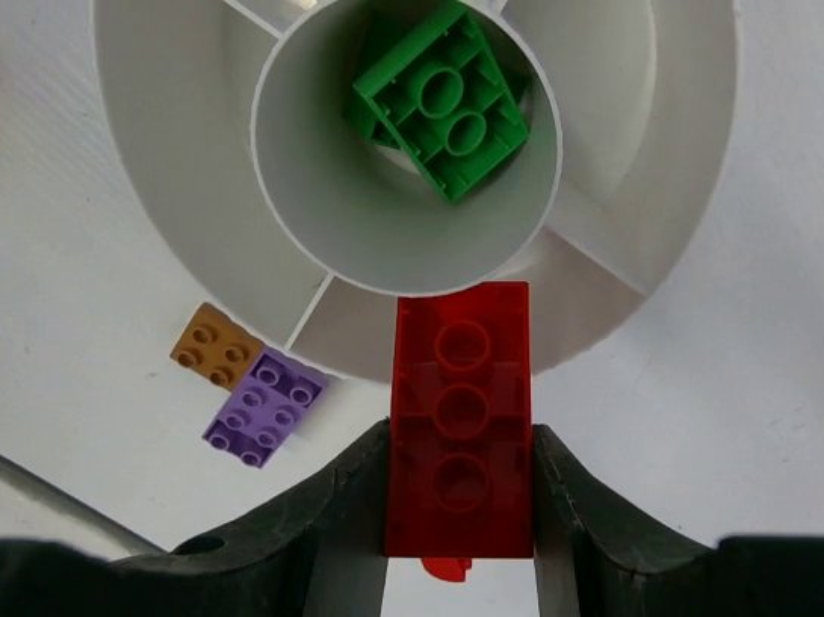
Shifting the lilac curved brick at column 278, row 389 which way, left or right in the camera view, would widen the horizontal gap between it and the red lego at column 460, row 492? left
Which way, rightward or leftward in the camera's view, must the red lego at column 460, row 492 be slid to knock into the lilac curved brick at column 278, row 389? leftward
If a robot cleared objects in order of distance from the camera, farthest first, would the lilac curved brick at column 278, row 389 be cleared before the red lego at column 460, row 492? yes
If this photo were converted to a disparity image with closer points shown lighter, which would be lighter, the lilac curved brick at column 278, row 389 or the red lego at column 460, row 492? the red lego
